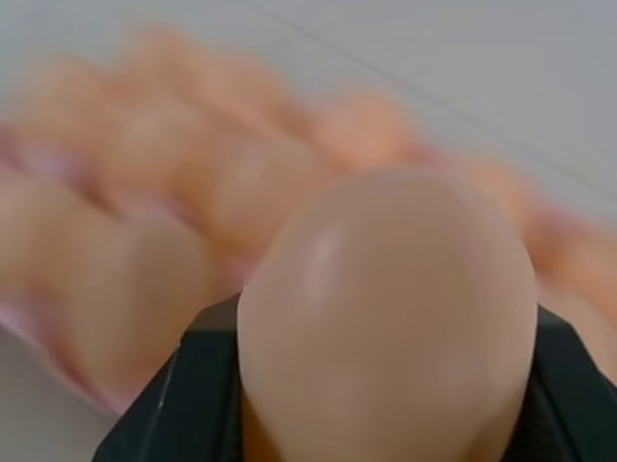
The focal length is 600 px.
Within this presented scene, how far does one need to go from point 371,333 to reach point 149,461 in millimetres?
26

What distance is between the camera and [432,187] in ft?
0.234

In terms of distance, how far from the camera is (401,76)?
0.321m

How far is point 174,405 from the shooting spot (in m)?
0.063

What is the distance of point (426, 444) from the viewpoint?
62 millimetres

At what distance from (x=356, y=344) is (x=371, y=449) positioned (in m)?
0.011

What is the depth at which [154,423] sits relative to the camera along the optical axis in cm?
6.1

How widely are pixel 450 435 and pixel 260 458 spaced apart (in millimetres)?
21

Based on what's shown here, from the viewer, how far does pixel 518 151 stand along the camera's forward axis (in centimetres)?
26.9

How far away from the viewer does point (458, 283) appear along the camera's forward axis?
0.064 meters

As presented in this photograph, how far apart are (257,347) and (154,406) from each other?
13 millimetres

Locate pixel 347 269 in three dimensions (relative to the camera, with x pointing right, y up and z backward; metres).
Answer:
(0.004, -0.004, -0.065)

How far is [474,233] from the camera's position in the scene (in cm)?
6.7

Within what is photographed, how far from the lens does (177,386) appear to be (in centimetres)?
6.5

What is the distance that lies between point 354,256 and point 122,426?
0.030m

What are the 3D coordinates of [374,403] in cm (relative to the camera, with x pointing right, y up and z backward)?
(0.7, -1.8, -6.2)

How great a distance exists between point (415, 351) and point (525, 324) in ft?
0.046

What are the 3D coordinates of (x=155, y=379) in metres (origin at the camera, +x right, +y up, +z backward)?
(-0.017, -0.016, -0.066)
